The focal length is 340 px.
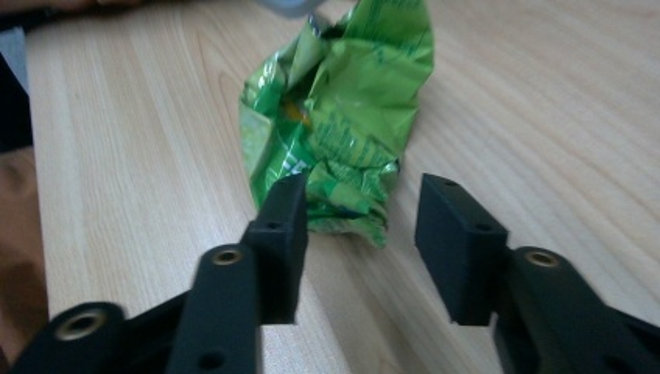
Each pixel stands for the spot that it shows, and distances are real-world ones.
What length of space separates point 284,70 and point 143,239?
110mm

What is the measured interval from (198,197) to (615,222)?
19.1 centimetres

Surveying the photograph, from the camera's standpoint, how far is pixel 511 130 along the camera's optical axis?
16.7 cm

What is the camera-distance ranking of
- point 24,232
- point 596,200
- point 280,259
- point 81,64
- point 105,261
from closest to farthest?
1. point 280,259
2. point 596,200
3. point 105,261
4. point 24,232
5. point 81,64

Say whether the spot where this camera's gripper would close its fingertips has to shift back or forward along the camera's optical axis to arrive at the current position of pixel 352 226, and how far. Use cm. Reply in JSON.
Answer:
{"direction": "forward", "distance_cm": 2.2}

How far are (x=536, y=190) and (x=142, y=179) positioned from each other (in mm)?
199

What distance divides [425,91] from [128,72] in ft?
0.651

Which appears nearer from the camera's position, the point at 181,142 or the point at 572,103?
the point at 572,103

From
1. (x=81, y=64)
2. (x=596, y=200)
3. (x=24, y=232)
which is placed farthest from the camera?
(x=81, y=64)

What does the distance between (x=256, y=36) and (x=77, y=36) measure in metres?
0.150

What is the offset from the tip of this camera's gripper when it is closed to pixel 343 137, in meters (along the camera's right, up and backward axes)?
(-0.003, 0.026, -0.026)

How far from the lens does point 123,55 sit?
0.789ft

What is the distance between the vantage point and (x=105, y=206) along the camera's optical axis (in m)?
0.182

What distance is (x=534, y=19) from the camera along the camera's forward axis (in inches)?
7.83

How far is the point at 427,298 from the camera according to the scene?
13.7cm

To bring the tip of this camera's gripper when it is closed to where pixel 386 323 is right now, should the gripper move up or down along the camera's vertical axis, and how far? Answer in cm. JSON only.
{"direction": "down", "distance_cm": 4.8}

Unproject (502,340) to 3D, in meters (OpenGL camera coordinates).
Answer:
(0.035, -0.031, -0.068)

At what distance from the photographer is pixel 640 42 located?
0.180 meters

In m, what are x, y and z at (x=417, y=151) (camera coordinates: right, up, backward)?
(0.044, 0.017, -0.169)

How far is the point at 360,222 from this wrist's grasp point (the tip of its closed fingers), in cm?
2.6

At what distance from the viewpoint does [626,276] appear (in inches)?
5.14

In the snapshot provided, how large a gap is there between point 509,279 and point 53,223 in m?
0.217

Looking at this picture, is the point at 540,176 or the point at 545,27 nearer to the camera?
the point at 540,176

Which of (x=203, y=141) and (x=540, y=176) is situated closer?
(x=540, y=176)

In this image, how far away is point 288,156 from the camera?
13.7cm

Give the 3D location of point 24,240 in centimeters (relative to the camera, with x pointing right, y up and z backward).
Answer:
(-16.7, -3.0, -18.4)

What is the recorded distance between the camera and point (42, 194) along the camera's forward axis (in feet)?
0.630
